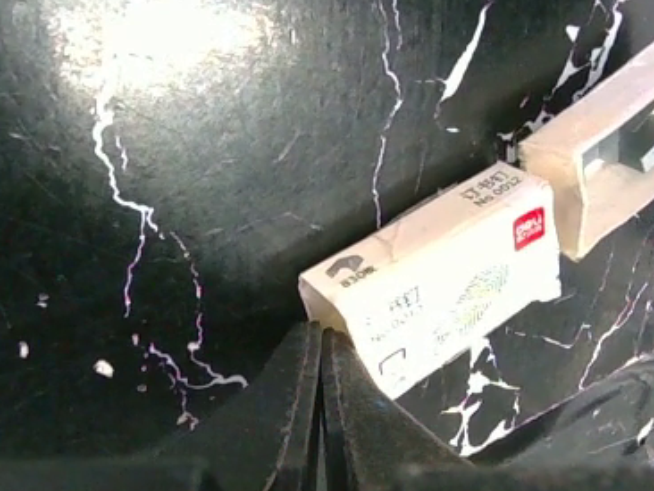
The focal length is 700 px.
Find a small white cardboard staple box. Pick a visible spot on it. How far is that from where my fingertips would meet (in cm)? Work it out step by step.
Where the fingertips would meet: at (319, 344), depth: about 14.9 cm
Small white cardboard staple box: at (438, 279), depth: about 13.8 cm
Ahead = object depth - fingertip depth = 13.8 - 14.9 = -1.1 cm
Right of the fingertips: about 2.4 cm
Down from the fingertips: about -1.4 cm
Distance = sqrt(ahead^2 + right^2 + down^2) = sqrt((-1.1)^2 + 2.4^2 + (-1.4)^2) = 3.0 cm
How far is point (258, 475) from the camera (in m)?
0.073
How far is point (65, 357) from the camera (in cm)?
12.0
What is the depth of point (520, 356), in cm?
20.5
